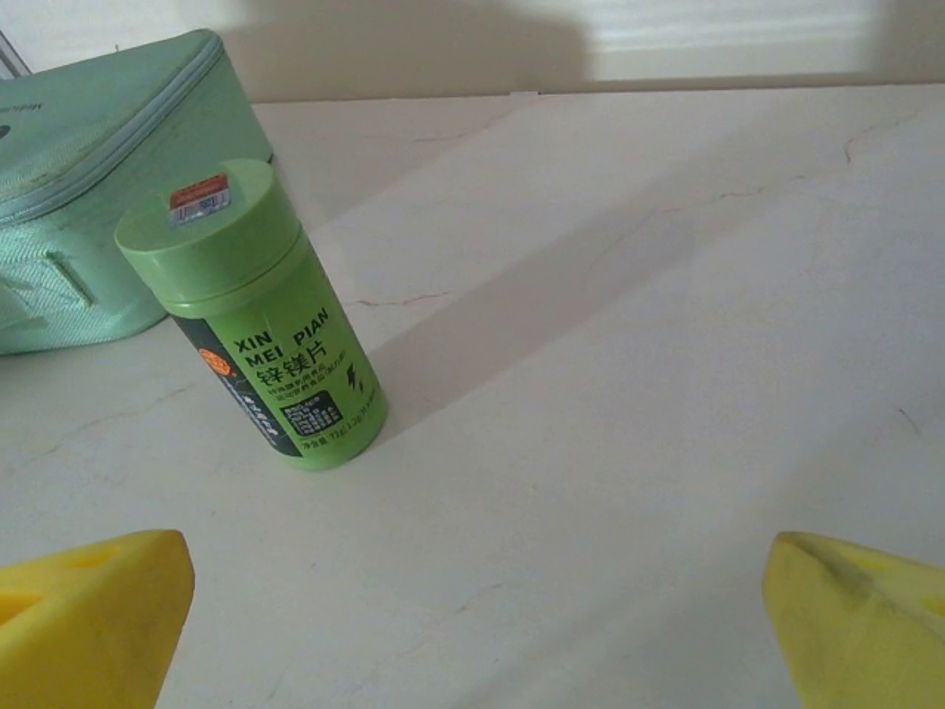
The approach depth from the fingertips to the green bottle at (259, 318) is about 9 centimeters.
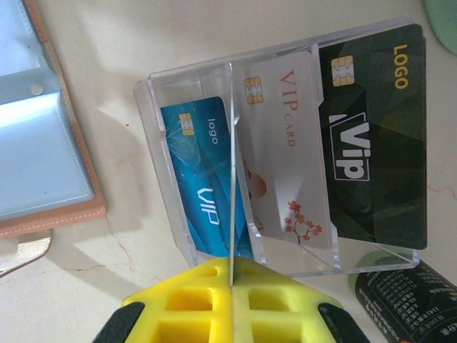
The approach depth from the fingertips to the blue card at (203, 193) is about 5 centimeters.
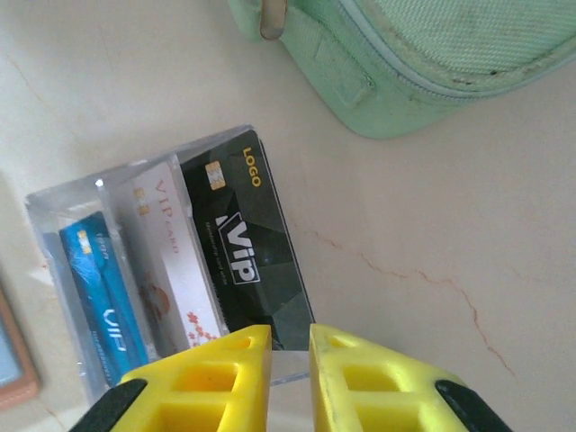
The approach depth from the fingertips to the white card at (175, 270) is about 5 centimeters.
